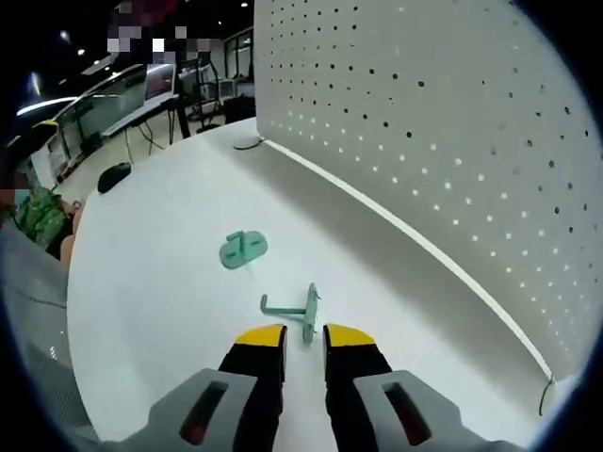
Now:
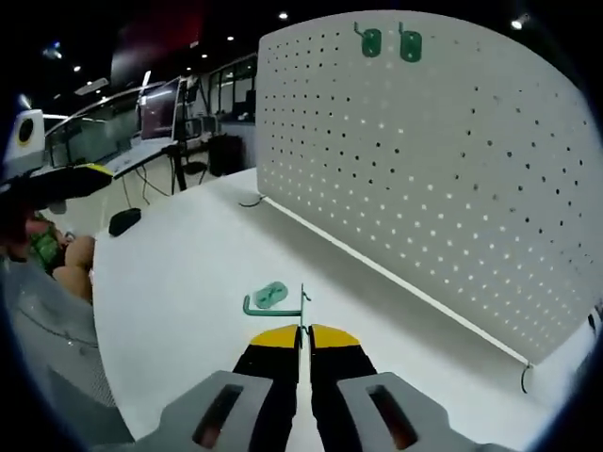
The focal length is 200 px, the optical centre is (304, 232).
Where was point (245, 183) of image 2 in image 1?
[246, 128]
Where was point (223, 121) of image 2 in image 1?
[239, 83]
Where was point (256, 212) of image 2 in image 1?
[253, 155]
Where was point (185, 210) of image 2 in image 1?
[177, 161]
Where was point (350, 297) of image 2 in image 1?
[356, 260]
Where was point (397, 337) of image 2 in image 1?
[418, 328]
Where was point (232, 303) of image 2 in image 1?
[195, 259]
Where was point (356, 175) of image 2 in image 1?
[369, 94]
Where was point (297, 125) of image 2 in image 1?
[295, 49]
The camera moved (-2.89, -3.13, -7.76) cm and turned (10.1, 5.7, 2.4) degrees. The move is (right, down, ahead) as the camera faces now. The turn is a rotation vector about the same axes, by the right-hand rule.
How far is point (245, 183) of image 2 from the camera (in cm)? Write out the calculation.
Same point in image 1: (246, 128)
Lens distortion: too large to triangulate
Estimated depth ≈ 52.4 cm
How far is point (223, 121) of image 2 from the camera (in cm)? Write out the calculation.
Same point in image 1: (239, 83)
Lens distortion: too large to triangulate
Estimated depth ≈ 229.4 cm
